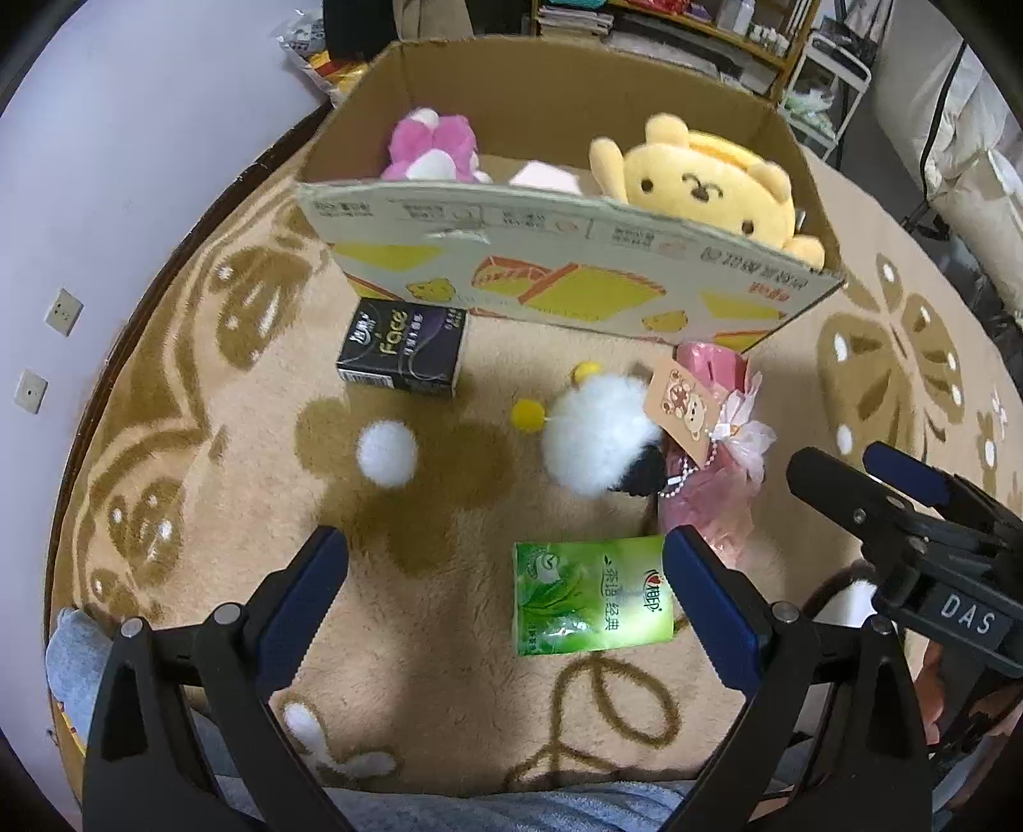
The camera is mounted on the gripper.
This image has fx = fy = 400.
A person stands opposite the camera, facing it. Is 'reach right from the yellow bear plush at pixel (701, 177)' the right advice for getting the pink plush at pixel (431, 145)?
Yes
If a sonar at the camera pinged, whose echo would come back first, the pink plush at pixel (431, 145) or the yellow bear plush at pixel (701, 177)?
The yellow bear plush
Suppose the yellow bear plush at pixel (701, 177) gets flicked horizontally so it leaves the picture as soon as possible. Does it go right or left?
Right
